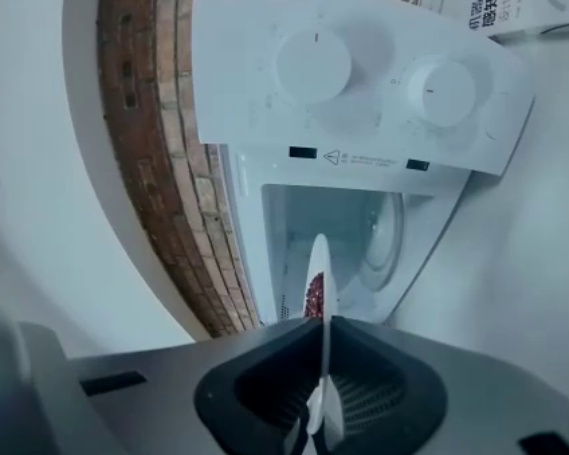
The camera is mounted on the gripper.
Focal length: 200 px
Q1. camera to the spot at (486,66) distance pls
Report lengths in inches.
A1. around 2.6 in

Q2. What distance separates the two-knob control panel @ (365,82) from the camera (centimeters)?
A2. around 9.4 cm

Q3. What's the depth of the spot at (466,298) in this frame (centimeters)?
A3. around 16.1 cm

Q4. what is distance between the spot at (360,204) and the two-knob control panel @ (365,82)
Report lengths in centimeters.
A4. around 38.3 cm

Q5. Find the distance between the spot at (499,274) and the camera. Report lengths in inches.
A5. around 4.7 in

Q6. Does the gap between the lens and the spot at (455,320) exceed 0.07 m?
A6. yes

